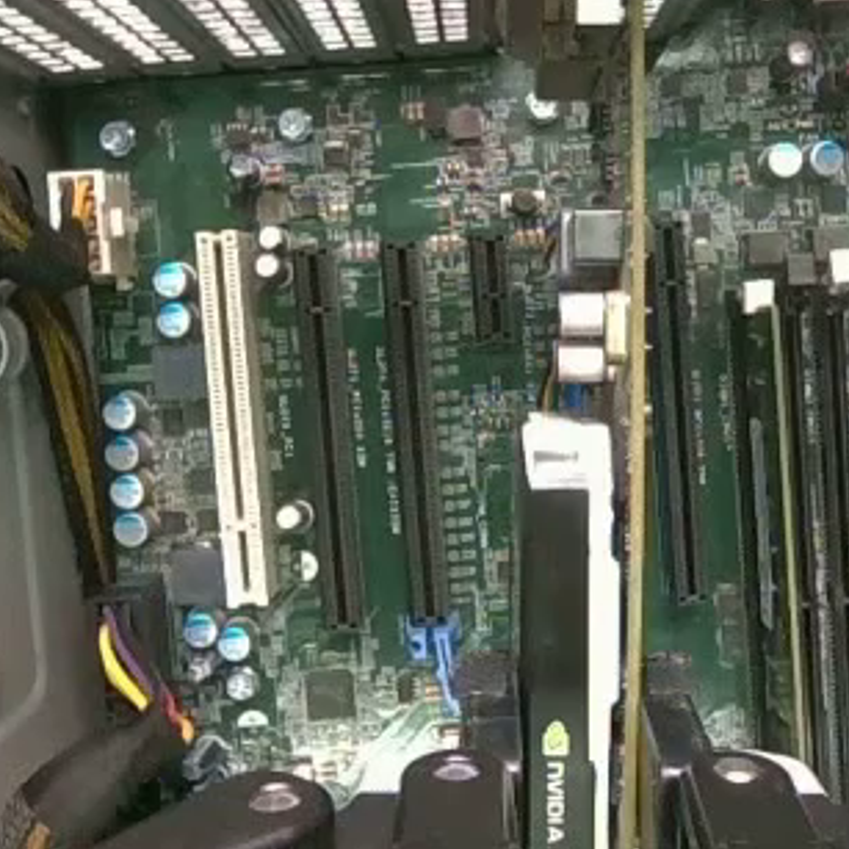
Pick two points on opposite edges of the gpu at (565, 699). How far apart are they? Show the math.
Actual size ≈ 1.2 cm
Opposite edges: (521, 699), (618, 699)
Apparent size = 618 - 521 = 97 px
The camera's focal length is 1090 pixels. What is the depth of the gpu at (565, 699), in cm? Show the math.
Depth = focal length * actual size / apparent size = 1090 * 1.2 / 97 = 13.5 cm
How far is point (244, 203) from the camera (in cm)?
25.8
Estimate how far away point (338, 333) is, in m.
0.257
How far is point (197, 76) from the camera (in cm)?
25.5
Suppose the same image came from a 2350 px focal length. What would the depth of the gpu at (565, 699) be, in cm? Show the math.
Depth = focal length * actual size / apparent size = 2350 * 1.2 / 97 = 29.1 cm
